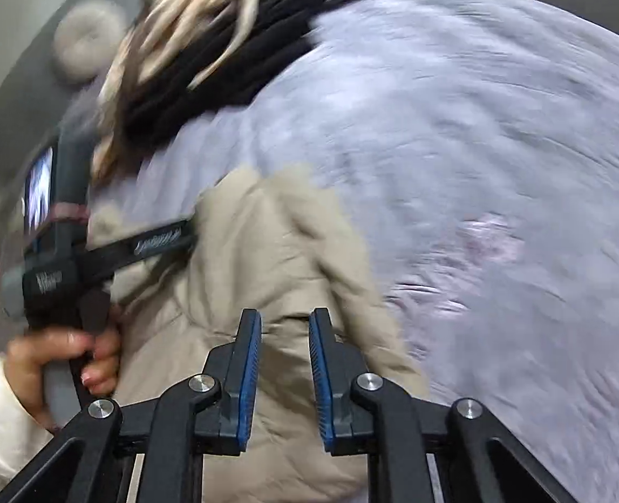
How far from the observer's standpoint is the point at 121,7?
100.3 centimetres

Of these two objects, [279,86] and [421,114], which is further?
[279,86]

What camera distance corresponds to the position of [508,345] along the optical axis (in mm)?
162

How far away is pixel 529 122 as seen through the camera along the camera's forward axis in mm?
206

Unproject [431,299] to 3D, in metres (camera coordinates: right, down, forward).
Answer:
(0.079, 0.032, 0.203)

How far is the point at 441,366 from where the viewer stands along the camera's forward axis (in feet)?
0.592

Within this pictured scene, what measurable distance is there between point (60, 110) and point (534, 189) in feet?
5.823

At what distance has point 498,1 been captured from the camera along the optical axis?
0.258 meters

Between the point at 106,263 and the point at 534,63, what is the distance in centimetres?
37.6

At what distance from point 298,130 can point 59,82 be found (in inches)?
59.36

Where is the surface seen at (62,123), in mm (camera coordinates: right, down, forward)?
(-1041, -531, 1038)

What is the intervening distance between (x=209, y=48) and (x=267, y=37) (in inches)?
3.77

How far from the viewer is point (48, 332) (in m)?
0.143

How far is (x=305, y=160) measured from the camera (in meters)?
0.308

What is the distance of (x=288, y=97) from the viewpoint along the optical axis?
37.2 cm

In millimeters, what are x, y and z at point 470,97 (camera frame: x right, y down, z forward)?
(140, -127, 236)

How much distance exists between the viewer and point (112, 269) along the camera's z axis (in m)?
0.161

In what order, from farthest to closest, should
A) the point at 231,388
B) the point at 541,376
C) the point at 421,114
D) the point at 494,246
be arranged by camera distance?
the point at 421,114, the point at 494,246, the point at 541,376, the point at 231,388

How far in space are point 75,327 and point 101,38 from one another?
1448 millimetres

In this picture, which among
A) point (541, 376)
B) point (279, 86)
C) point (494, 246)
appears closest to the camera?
point (541, 376)

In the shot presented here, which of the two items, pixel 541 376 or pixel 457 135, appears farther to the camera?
pixel 457 135

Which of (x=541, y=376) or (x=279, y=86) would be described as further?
(x=279, y=86)

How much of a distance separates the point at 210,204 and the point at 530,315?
22.2cm
